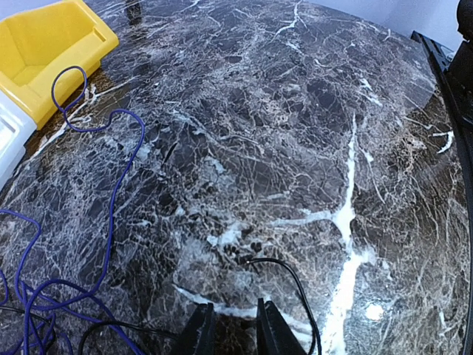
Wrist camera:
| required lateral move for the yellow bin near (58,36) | left |
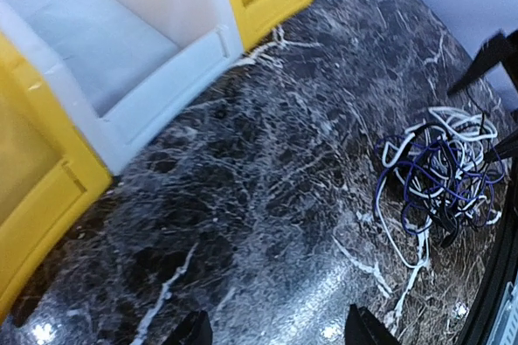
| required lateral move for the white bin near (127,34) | left |
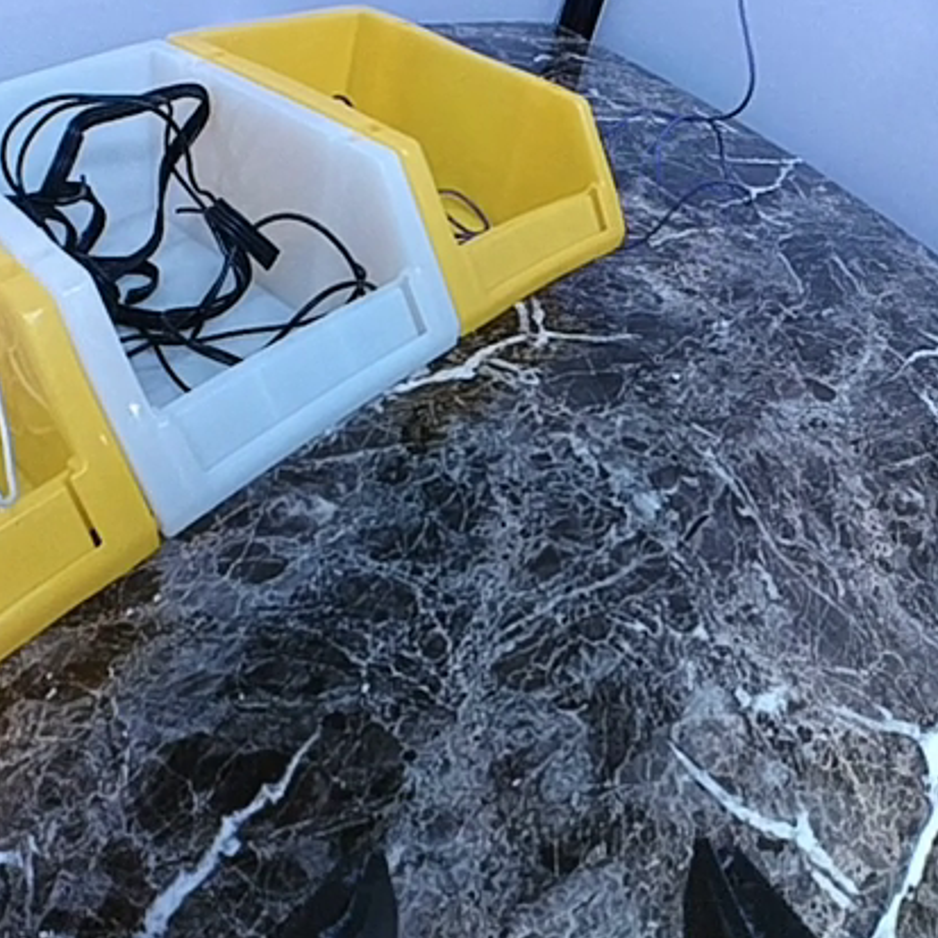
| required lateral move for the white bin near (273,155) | left |
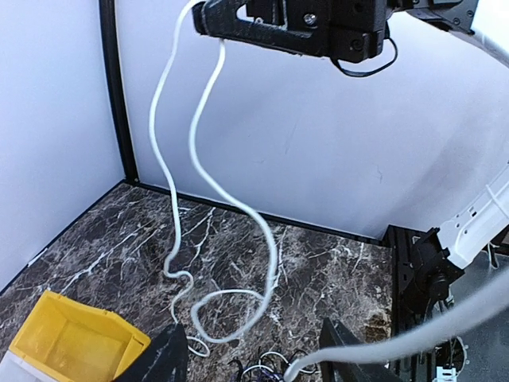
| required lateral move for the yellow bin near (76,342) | left |
